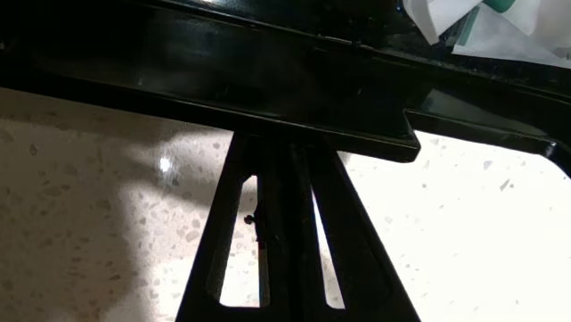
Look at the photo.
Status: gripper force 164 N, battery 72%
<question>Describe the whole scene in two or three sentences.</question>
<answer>A glossy black bar runs across the upper part of the view, with a black, slotted, tapering piece below it. Behind them is a pale speckled surface, partly in shadow on the left and brightly lit on the right. Some white and green material is visible in the top right corner.</answer>
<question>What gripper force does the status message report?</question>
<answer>164 N</answer>
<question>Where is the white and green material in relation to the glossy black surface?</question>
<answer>It is next to the glossy black surface, at the top right of the photo.</answer>
<question>The point located at <194, 53> — depth (millimeters)? Format: JSON</question>
<answer>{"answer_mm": 119}</answer>
